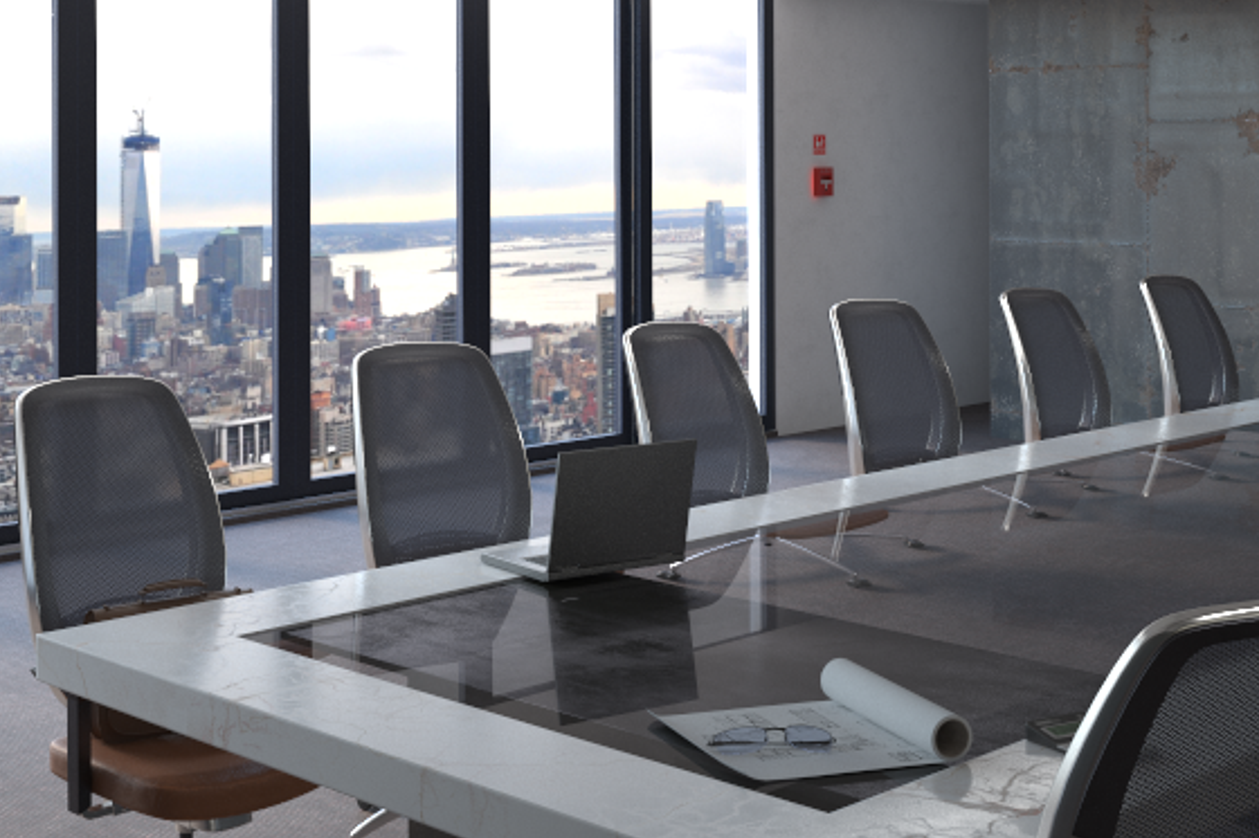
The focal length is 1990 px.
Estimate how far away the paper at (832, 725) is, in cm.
308.8
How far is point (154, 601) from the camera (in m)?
4.070
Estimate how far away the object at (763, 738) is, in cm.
301.8
